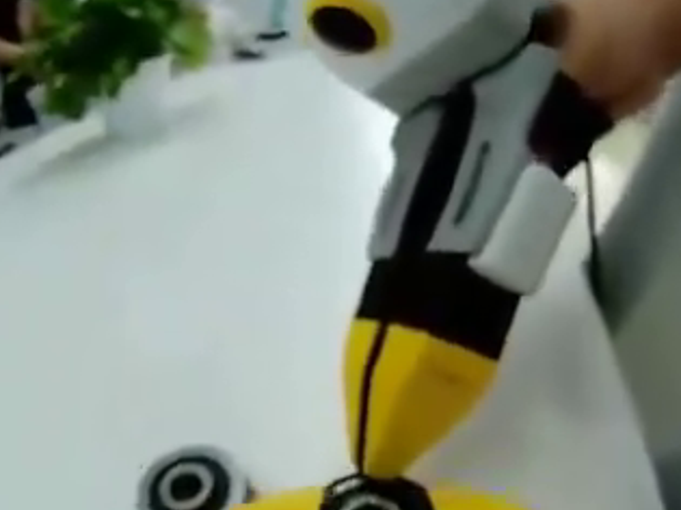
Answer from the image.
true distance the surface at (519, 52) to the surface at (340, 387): 15.2 cm
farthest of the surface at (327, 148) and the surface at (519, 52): the surface at (327, 148)
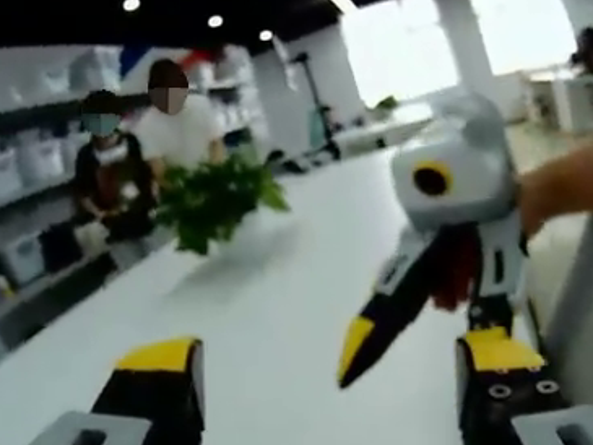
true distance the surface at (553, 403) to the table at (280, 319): 55.5 cm
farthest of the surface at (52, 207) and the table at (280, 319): the surface at (52, 207)
